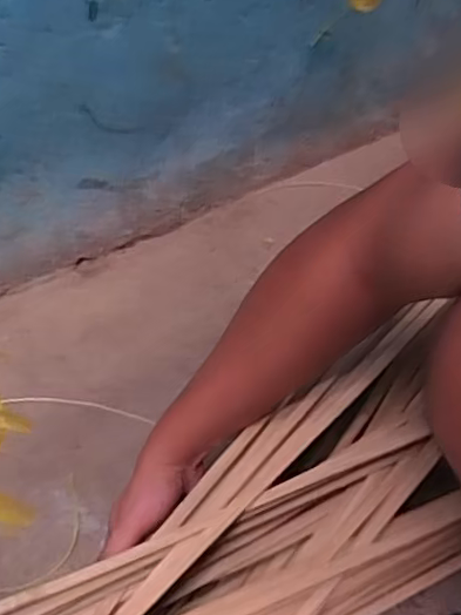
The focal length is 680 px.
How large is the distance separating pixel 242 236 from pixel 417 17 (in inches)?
15.01

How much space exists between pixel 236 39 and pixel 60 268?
33.7 cm

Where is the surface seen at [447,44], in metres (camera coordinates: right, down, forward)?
(0.314, -0.381, 0.971)

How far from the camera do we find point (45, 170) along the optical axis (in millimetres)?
716

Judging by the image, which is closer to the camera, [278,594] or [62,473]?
[278,594]

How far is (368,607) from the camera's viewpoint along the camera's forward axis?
53.1 cm

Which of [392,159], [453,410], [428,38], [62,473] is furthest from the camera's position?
[392,159]

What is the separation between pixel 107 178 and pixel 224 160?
0.175m

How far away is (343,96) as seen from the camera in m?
0.949

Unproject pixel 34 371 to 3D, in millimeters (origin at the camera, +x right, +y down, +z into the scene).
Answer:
(-216, 70, 745)

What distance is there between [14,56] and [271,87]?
34.6cm

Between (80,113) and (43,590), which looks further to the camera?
(80,113)

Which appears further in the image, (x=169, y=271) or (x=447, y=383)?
(x=169, y=271)

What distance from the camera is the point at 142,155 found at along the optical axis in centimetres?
78.0

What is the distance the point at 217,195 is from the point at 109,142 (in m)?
0.214

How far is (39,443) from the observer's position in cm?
69.8

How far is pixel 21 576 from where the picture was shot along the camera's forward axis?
613 mm

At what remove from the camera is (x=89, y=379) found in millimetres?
754

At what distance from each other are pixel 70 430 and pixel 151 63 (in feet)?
1.285

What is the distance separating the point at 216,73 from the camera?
30.07 inches

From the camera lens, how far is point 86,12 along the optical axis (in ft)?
1.992

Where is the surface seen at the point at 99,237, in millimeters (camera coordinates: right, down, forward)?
(-162, -86, 832)

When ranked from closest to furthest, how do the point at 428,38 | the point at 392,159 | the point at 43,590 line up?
the point at 43,590 → the point at 428,38 → the point at 392,159
